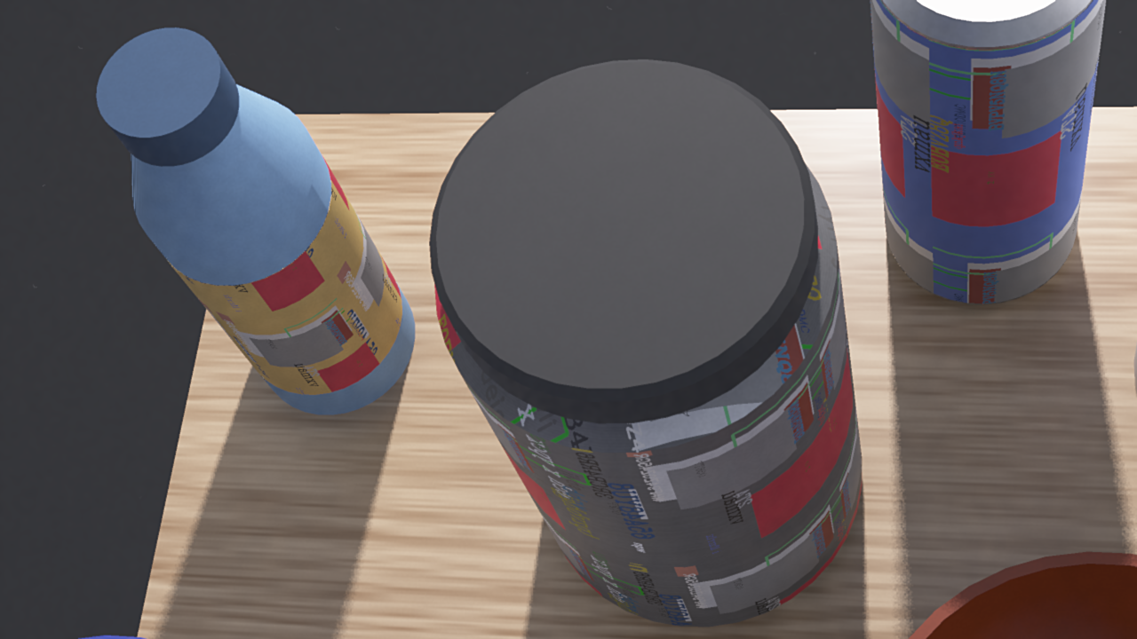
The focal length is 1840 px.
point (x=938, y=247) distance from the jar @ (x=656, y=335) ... 5.9 in
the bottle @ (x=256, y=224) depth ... 17.5 in
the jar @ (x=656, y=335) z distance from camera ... 14.2 in
